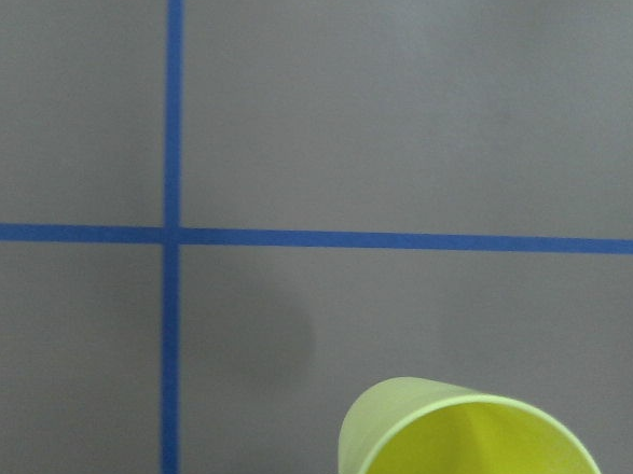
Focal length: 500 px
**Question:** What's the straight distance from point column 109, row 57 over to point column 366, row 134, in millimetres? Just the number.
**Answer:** 167

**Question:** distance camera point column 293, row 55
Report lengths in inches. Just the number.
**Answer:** 13.0

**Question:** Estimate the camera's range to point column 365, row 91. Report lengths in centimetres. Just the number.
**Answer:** 33.3

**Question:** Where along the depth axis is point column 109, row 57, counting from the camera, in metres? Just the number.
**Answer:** 0.309

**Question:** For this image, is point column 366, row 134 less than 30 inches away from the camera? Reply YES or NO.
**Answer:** YES

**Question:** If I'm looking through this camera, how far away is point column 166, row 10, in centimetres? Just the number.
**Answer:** 32.1

